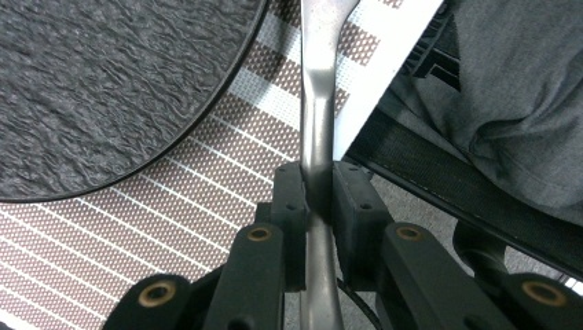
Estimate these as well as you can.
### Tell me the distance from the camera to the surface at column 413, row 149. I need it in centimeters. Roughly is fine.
About 26 cm.

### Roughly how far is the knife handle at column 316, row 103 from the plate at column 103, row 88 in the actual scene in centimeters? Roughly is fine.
About 8 cm.

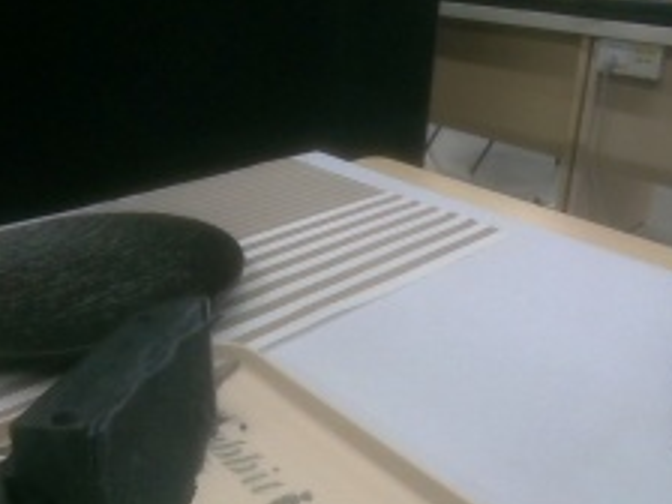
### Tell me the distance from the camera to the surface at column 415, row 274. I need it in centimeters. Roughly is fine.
About 48 cm.

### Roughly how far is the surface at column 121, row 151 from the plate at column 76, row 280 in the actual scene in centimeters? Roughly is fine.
About 30 cm.

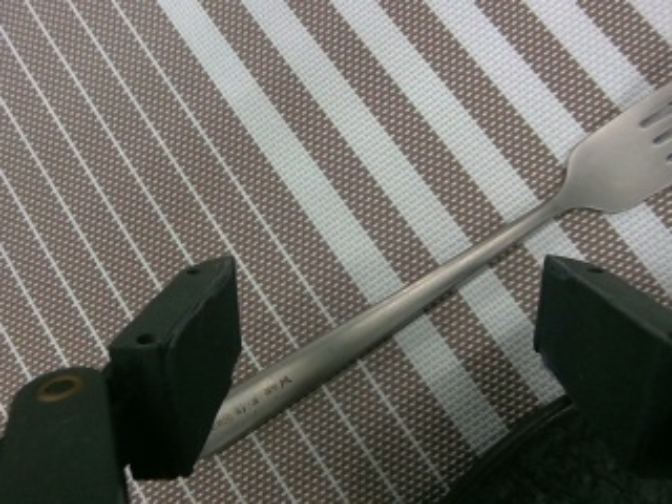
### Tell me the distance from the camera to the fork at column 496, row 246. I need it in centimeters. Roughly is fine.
About 13 cm.

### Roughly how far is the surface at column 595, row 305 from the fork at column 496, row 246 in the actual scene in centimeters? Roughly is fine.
About 5 cm.

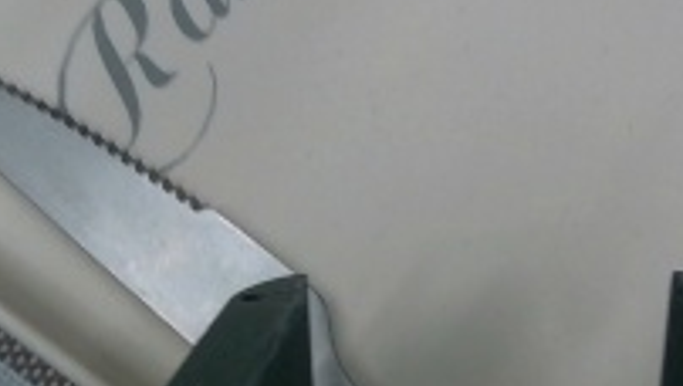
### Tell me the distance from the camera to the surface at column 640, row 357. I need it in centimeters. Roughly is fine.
About 13 cm.

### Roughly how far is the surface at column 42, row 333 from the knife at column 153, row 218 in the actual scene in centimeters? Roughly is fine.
About 3 cm.

